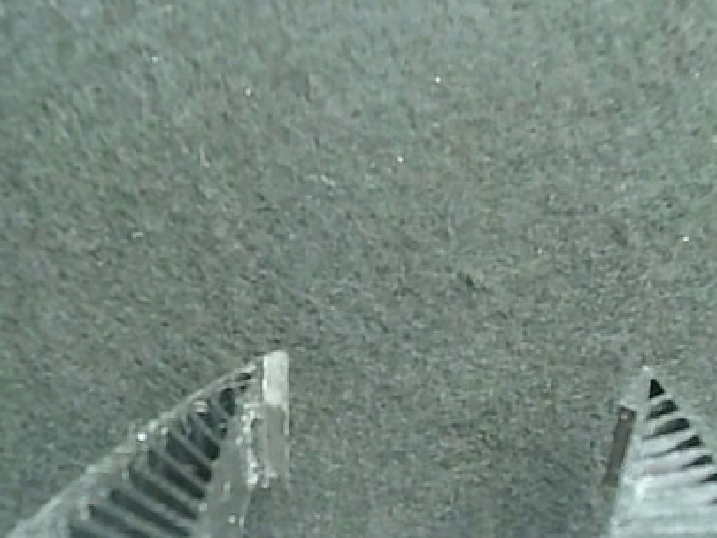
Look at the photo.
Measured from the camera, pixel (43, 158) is 14.3 cm away.
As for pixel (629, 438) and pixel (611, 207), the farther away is pixel (611, 207).
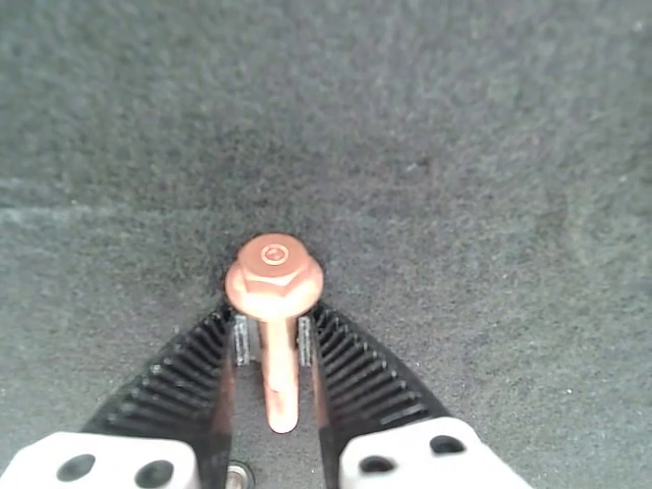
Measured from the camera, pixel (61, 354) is 15.2 cm away.
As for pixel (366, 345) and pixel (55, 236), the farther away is pixel (55, 236).
